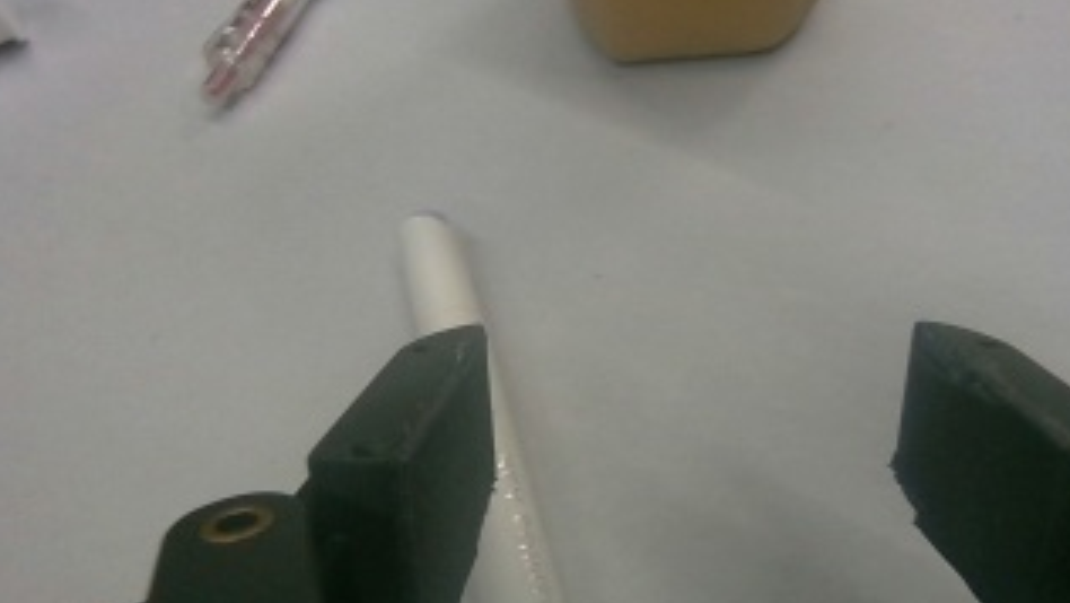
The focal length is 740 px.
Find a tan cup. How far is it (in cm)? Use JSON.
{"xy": [655, 18], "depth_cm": 17.7}
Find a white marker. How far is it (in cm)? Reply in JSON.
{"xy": [512, 587], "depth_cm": 11.7}
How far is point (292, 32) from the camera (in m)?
0.21
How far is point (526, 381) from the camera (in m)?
0.14
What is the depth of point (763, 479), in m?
0.13
